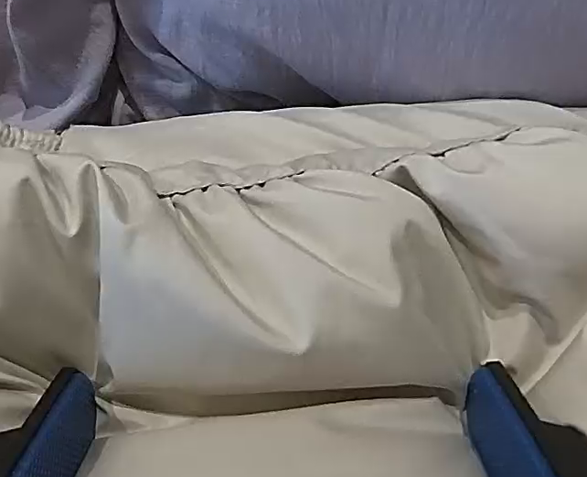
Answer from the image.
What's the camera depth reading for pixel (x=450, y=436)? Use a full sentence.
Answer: In this image, the depth of pixel (x=450, y=436) is roughly 10.0 cm.
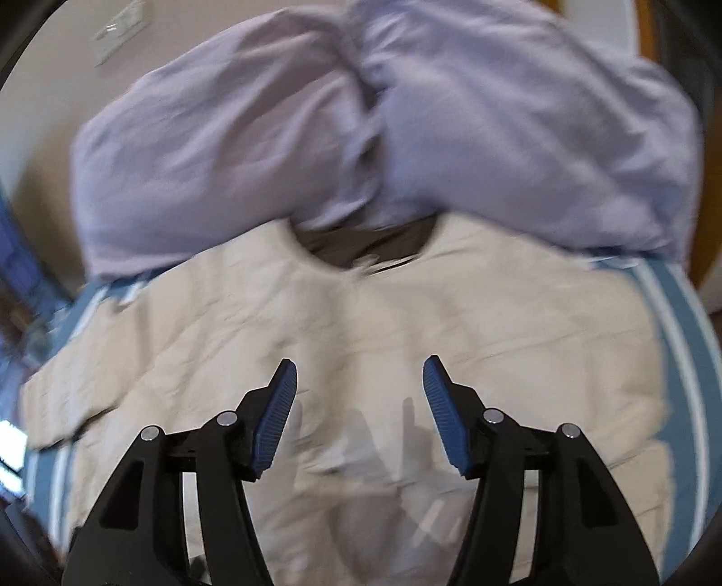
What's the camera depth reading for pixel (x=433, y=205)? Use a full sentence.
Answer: In this image, the depth of pixel (x=433, y=205) is roughly 30.6 cm.
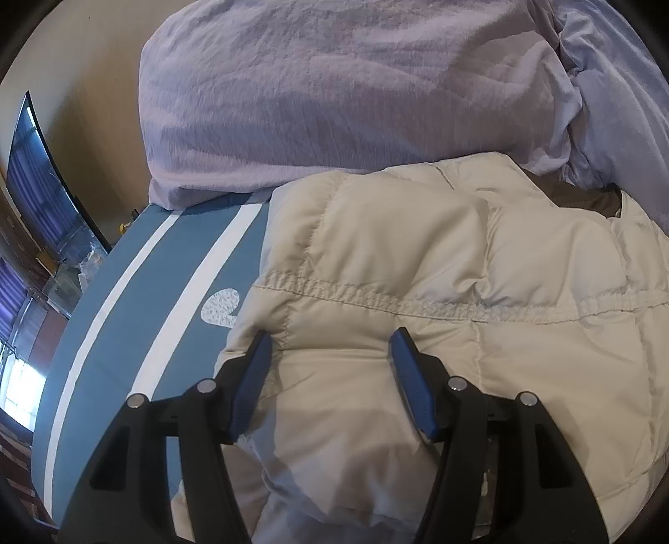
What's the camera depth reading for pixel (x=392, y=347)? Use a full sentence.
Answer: In this image, the depth of pixel (x=392, y=347) is roughly 11.1 cm.
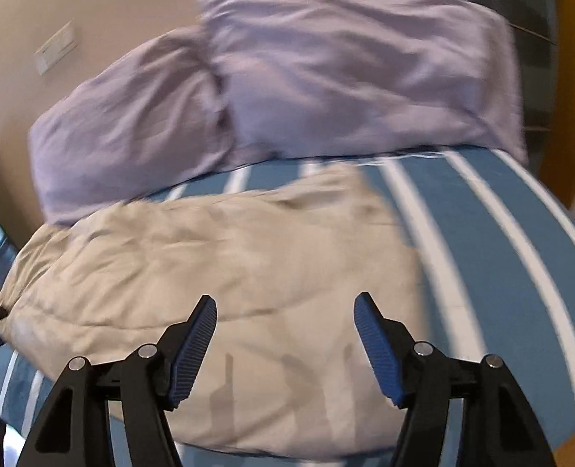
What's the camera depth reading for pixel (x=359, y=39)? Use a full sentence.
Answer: In this image, the depth of pixel (x=359, y=39) is roughly 31.4 cm.
